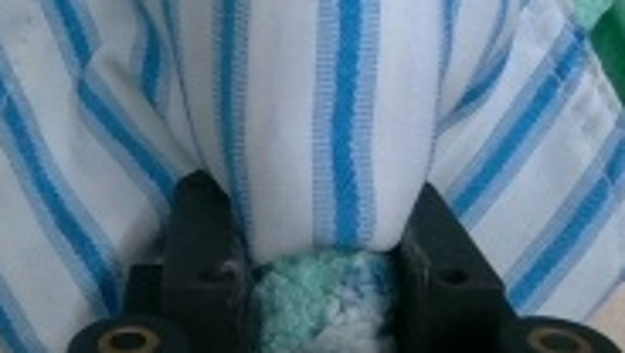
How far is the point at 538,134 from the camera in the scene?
104 millimetres

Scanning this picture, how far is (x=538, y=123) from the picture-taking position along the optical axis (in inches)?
4.10

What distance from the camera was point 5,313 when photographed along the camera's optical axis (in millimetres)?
88

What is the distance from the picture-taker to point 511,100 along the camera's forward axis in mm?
104

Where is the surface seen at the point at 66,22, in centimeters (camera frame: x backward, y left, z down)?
(-9.4, 3.2, -2.0)

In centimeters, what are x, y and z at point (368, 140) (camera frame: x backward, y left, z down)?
(-8.1, -0.6, -0.4)

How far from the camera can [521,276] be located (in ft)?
0.34

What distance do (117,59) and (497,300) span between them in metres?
0.06

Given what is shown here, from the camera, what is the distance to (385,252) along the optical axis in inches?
3.38

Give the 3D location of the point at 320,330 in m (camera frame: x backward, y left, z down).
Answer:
(-0.082, -0.001, 0.017)

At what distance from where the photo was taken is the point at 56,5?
0.309 ft

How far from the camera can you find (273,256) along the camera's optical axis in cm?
8.5

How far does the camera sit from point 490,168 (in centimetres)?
10.4

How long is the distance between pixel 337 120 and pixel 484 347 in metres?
0.03
